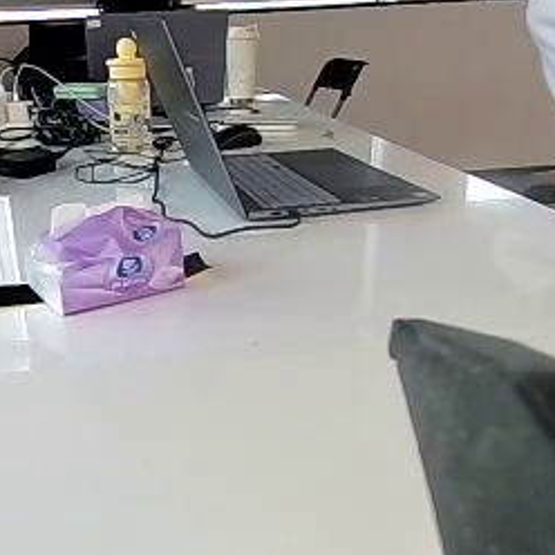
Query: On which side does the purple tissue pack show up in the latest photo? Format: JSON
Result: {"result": "left"}
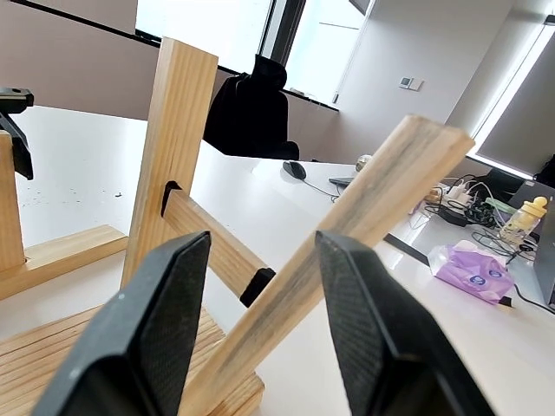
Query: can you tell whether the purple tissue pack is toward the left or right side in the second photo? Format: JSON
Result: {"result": "right"}
